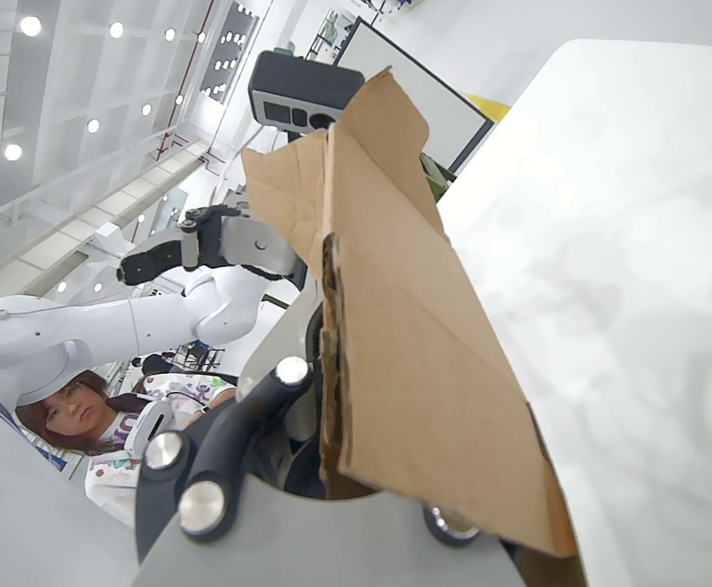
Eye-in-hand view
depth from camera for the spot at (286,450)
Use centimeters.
7.7 centimeters.
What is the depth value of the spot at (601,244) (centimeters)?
30.2 centimeters.
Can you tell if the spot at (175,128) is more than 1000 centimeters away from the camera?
Nope.
